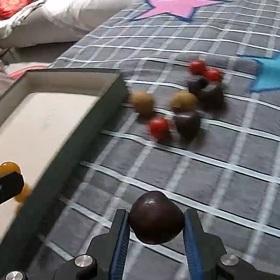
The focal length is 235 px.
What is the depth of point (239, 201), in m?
0.172
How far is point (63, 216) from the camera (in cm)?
20.1
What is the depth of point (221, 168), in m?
0.193
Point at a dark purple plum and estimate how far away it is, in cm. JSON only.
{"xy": [157, 221], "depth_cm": 11.2}
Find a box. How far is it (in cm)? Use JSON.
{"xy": [68, 75], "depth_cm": 30.4}
